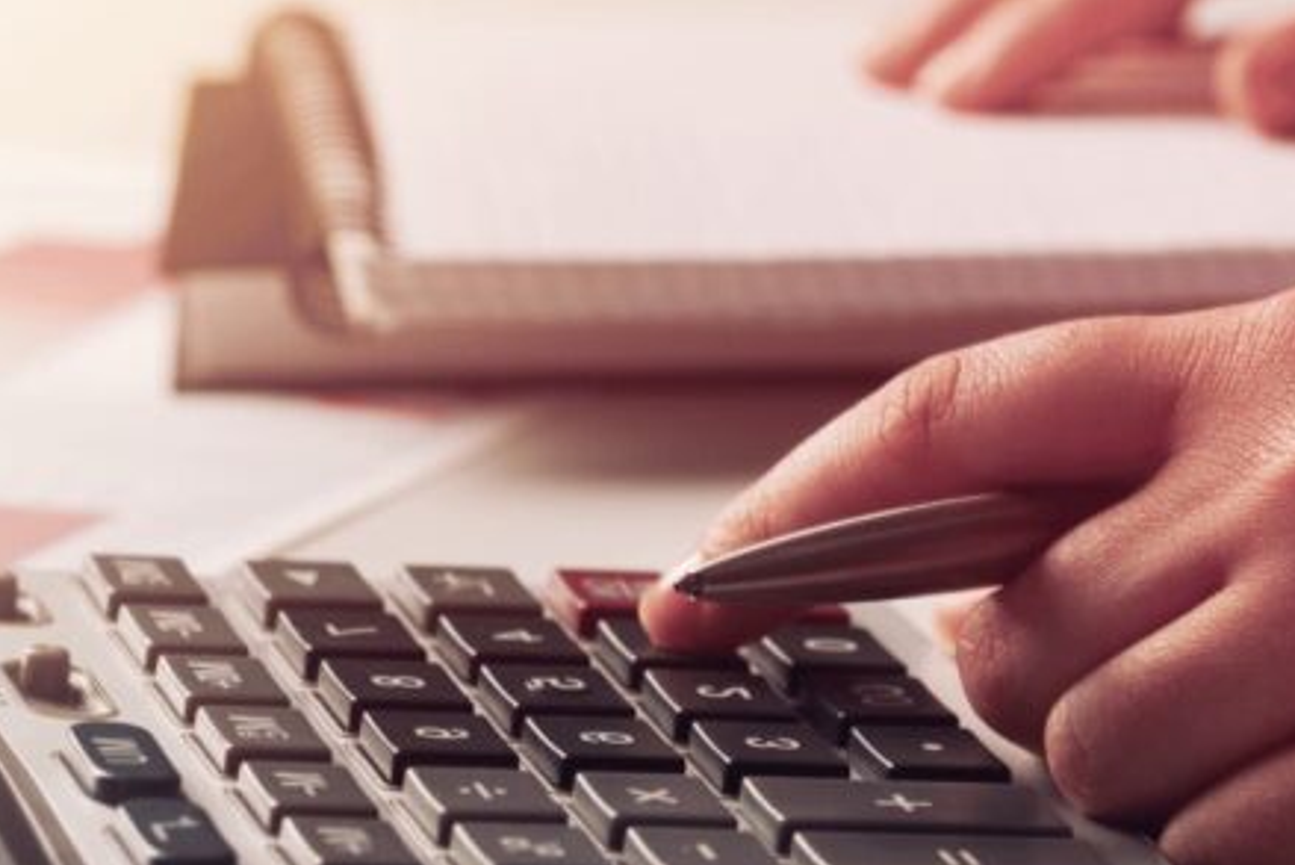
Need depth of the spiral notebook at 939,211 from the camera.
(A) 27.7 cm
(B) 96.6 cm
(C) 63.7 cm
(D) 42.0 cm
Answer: (C)
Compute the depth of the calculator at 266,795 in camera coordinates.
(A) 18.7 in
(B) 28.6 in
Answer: (A)
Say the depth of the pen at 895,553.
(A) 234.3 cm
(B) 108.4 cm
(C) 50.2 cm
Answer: (C)
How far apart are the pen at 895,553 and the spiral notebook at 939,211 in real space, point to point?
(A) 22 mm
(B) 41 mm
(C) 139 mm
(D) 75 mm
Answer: (C)
